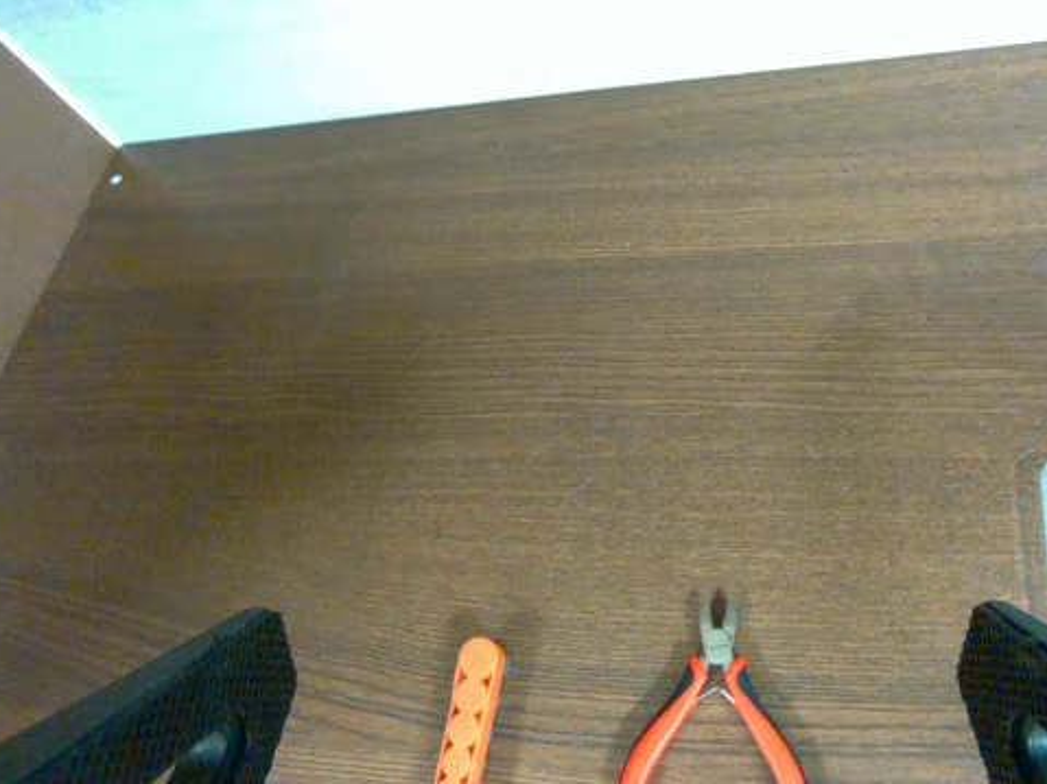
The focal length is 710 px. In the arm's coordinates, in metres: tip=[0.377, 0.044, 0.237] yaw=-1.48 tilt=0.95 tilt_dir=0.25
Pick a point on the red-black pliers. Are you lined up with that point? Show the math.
Red-black pliers: at (713, 662)
Spot straight below the gripper: (746, 722)
Error right in the image ≈ -0.013 m
Error up in the image ≈ 0.025 m
Image right, in the arm's axes = (cos(yaw), sin(yaw)) = (cos(-1.48), sin(-1.48)) = (0.091, -0.996)
Image up, in the arm's axes = (-sin(yaw), cos(yaw)) = (0.996, 0.091)
Move = error right × image right + error up × image up = -0.013 × (0.091, -0.996) + 0.025 × (0.996, 0.091) = (0.024, 0.015) m
New position = tip + move = (0.377, 0.044) + (0.024, 0.015) = (0.401, 0.059) m
Length of the move = √(0.024² + 0.015²) = 0.028 m
Lined up (within 0.02 m)? 0.028 ≥ 0.02, so no
